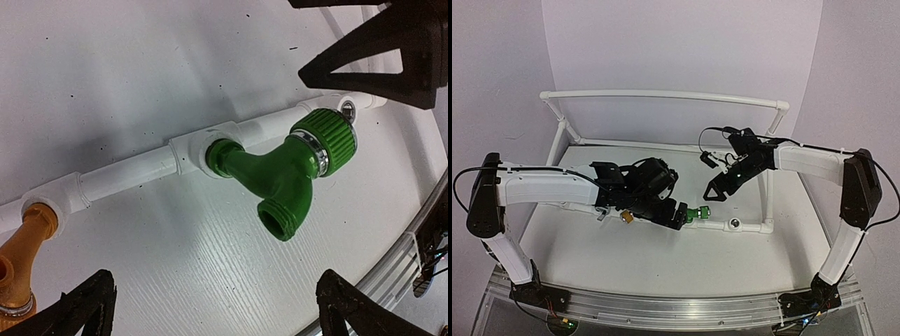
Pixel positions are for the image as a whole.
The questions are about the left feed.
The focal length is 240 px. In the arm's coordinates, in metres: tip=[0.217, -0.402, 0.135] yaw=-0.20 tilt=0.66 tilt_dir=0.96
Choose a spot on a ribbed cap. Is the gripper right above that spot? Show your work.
Ribbed cap: pixel (329, 136)
Going straight down, the gripper lands at: (177, 237)
Offset right in the image ≈ 0.063 m
Offset up in the image ≈ 0.069 m
Image right, in the arm's axes = (cos(yaw), sin(yaw)) = (cos(-0.20), sin(-0.20)) = (0.980, -0.199)
Image up, in the arm's axes = (-sin(yaw), cos(yaw)) = (0.199, 0.980)
Move = offset right × image right + offset up × image up = 0.063 × (0.980, -0.199) + 0.069 × (0.199, 0.980) = (0.075, 0.055) m
Goal = tip + move = (0.217, -0.402) + (0.075, 0.055) = (0.292, -0.347) m
Distance to move = √(0.075² + 0.055²) = 0.093 m
Lined up (within 0.02 m)? 0.093 ≥ 0.02, so no
